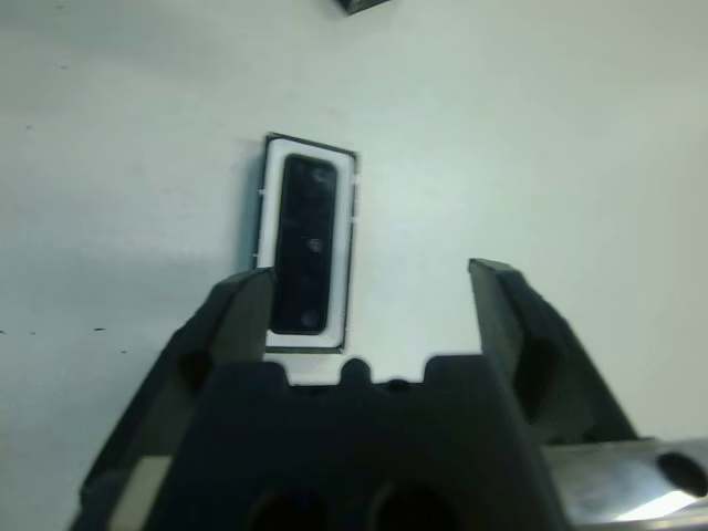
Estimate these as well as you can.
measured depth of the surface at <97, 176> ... 15.2 cm.
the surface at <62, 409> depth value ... 13.8 cm.
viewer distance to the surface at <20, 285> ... 13.7 cm.
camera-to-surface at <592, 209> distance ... 26.6 cm.
